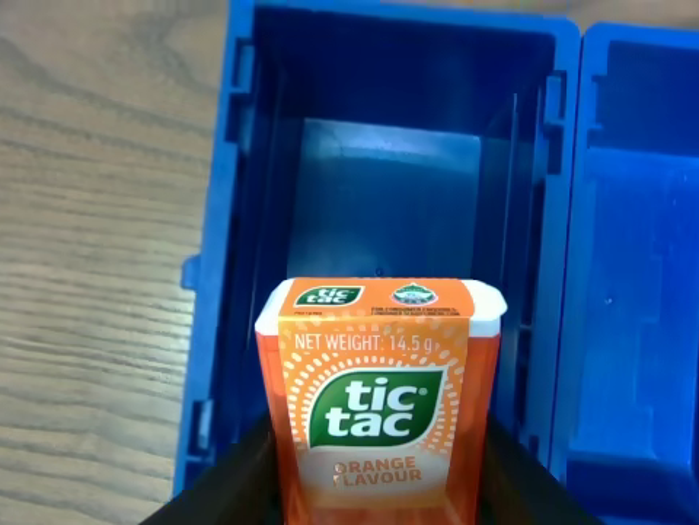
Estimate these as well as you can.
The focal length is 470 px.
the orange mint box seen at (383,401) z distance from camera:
7.3 centimetres
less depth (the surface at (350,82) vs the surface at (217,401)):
the surface at (217,401)
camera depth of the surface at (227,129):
12.9 centimetres
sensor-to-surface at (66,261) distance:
21.9 centimetres
